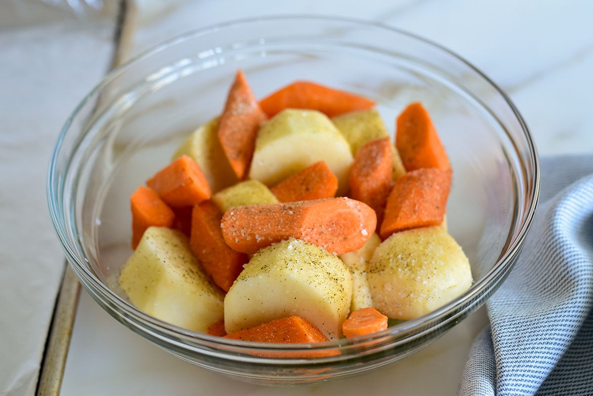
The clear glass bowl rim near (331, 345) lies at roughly 0.342 meters from the camera.
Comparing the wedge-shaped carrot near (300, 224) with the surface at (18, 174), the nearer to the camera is the wedge-shaped carrot near (300, 224).
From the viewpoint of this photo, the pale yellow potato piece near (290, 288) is 0.374 meters away.
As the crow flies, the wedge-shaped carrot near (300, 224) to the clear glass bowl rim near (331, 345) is 0.064 meters.
